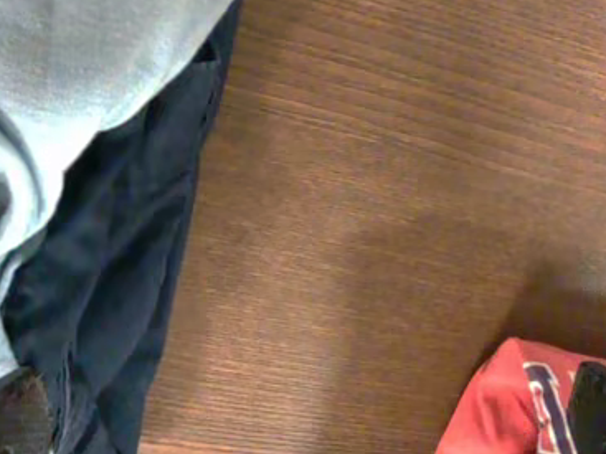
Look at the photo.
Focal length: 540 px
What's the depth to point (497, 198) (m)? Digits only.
0.232
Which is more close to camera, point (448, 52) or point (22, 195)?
point (22, 195)
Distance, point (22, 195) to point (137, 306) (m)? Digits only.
0.066
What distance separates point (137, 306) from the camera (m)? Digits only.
0.188
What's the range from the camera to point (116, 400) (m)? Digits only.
0.201
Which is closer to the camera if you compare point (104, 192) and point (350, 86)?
point (104, 192)
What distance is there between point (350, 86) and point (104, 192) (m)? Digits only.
0.110
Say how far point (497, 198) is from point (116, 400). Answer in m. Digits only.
0.175
